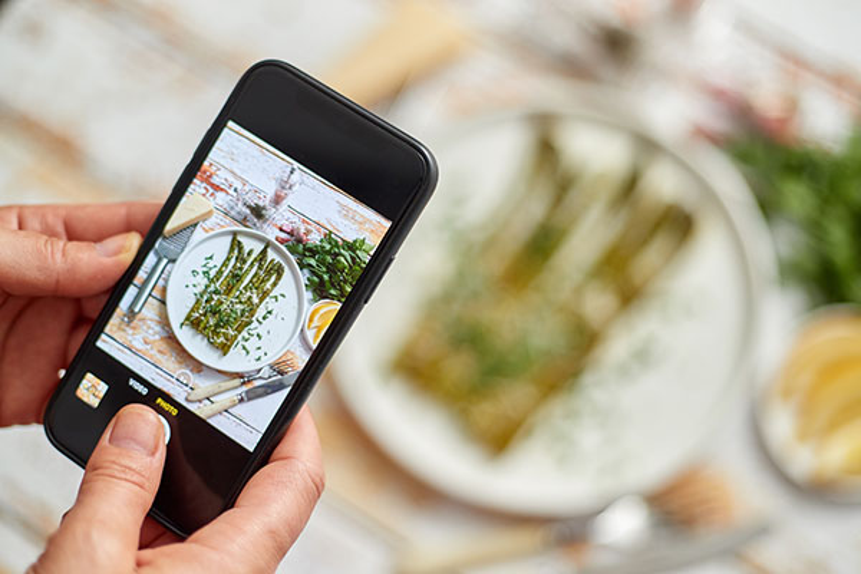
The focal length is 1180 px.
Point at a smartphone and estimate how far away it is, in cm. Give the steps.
Location: (247, 284)
Opposite edges: (152, 513), (355, 104)
Apparent size = √((355 - 152)² + (513 - 104)²) = 457 px
Physical size ≈ 14.8 cm
Distance = focal length · physical size / apparent size = 1180 · 14.8 / 457 = 38.2 cm
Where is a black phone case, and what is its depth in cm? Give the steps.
Location: (342, 314)
Opposite edges: (152, 513), (376, 116)
Apparent size = √((376 - 152)² + (513 - 116)²) = 456 px
Physical size ≈ 14.5 cm
Distance = focal length · physical size / apparent size = 1180 · 14.5 / 456 = 37.5 cm
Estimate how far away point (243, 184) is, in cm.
38.5
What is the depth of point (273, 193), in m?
0.38
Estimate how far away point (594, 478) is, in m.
0.56
